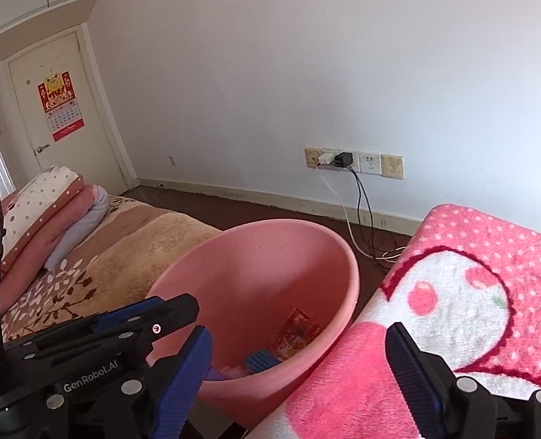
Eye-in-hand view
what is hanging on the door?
a red and white calendar is hanging on the door.
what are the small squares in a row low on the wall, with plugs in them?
they're power outlets.
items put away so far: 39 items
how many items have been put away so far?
39 items have been put away so far.
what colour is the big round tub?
pink
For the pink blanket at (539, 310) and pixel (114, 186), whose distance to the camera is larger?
pixel (114, 186)
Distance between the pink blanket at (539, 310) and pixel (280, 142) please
~1.225 m
